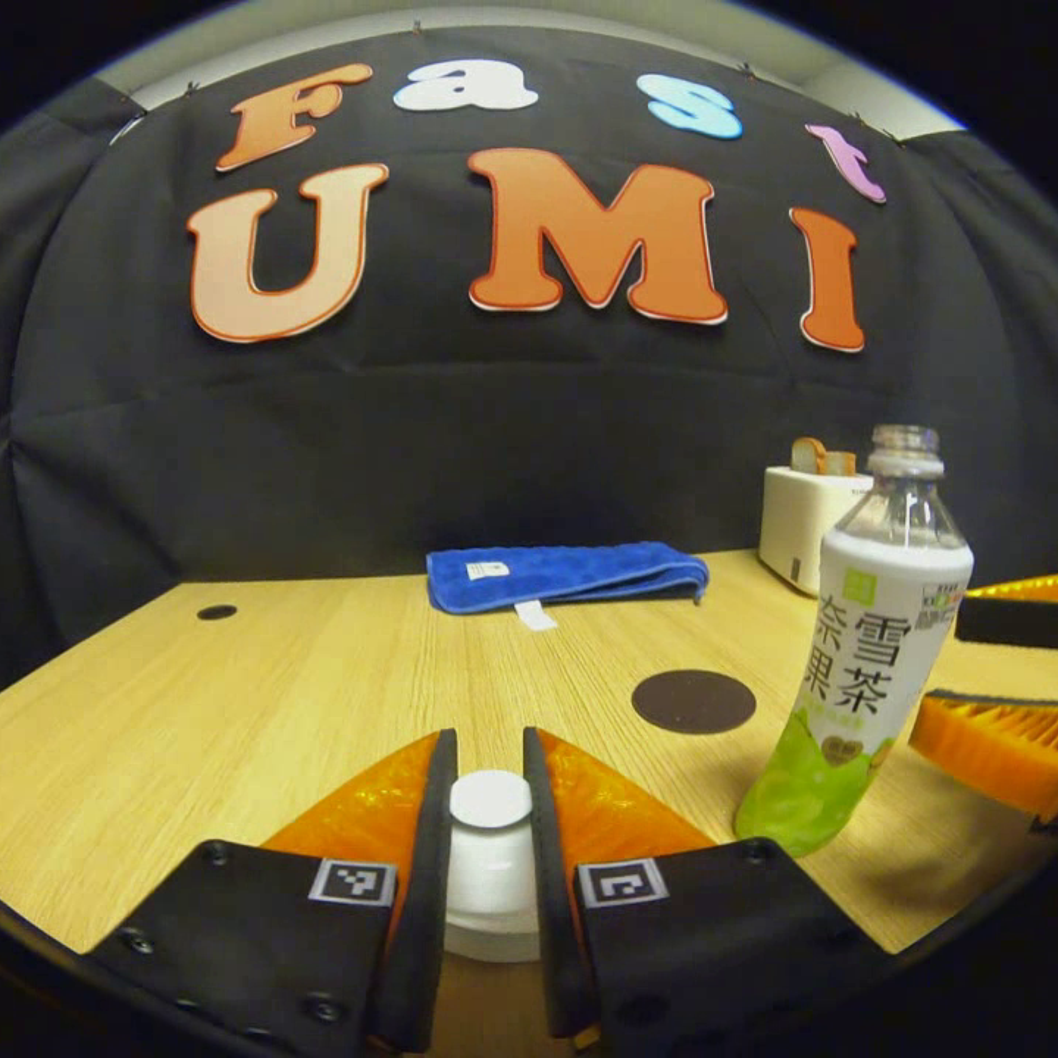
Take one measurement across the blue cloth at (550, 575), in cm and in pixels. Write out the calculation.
Real span ≈ 36.1 cm
Opposite edges: (428, 584), (705, 564)
Apparent span = √((705 - 428)² + (584 - 564)²) = 278 px
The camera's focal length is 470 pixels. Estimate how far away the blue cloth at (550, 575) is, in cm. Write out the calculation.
Distance = focal length · real span / apparent span = 470 · 36.1 / 278 = 61.0 cm
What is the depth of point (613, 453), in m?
0.624
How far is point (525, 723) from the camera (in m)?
0.315
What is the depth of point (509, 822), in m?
0.097
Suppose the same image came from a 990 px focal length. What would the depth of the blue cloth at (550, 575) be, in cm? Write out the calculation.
Distance = focal length · real span / apparent span = 990 · 36.1 / 278 = 128.6 cm
